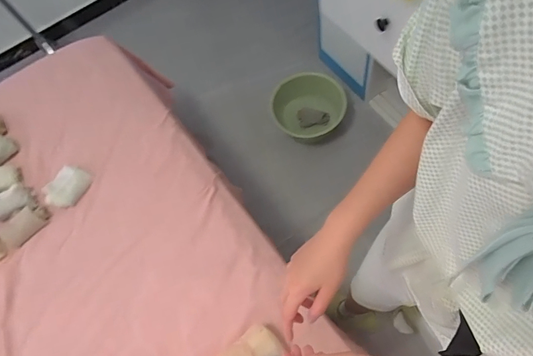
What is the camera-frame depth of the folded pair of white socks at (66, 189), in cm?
90.3
